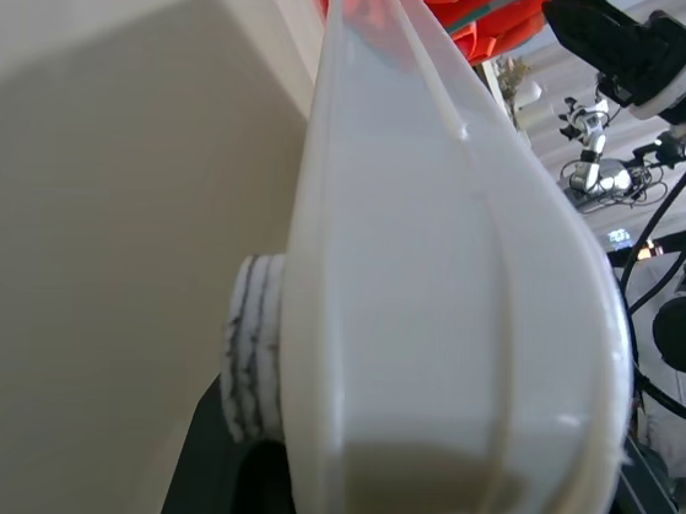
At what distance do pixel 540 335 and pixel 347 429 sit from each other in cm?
2.7

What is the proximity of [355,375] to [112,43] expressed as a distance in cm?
12.1

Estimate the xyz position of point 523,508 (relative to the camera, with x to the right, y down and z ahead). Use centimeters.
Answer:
(2.3, 3.3, 6.2)

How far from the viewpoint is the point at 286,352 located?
65mm

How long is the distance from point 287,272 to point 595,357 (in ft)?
0.137

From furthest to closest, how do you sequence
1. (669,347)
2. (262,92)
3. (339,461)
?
(669,347)
(262,92)
(339,461)

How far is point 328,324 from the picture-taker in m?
0.062

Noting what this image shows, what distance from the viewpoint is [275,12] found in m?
0.232

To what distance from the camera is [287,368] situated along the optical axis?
0.211 ft

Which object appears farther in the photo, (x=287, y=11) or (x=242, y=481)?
(x=287, y=11)

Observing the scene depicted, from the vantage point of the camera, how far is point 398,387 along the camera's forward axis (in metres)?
0.060

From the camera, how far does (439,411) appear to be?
6.0 centimetres

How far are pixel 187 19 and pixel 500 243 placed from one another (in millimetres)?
149

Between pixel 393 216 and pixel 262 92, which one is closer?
pixel 393 216

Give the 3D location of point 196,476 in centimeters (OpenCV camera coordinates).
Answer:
(-2.0, 3.0, 6.5)

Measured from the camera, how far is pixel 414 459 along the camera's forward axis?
6.0 centimetres

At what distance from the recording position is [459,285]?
65 millimetres

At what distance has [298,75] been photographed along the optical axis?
0.240 meters

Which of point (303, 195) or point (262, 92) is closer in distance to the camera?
point (303, 195)

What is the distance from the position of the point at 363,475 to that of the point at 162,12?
155 millimetres

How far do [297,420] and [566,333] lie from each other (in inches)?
1.42

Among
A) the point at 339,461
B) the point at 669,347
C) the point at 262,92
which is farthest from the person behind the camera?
the point at 669,347

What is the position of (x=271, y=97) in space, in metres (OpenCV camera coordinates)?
(-0.030, -0.068, 0.207)
